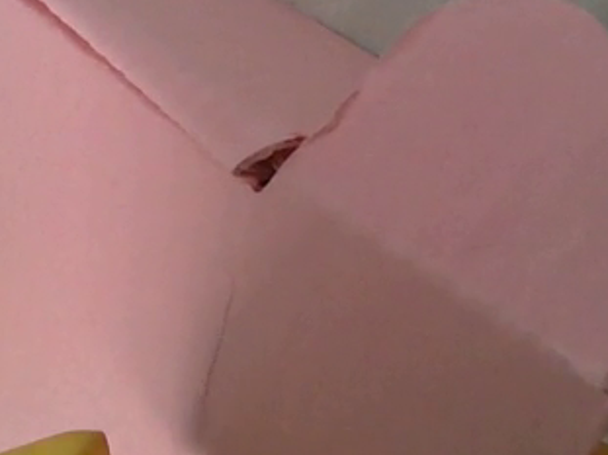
Please report the distance between the lens and the spot at pixel <42, 71>. Report lengths in meters.
approximately 0.116 metres
Please report the distance between the lens and the box @ <122, 258>. Report lengths in meters.
approximately 0.108 metres
Please report the distance between the lens and the spot at pixel <401, 69>. Report lengths in meters.
approximately 0.085 metres
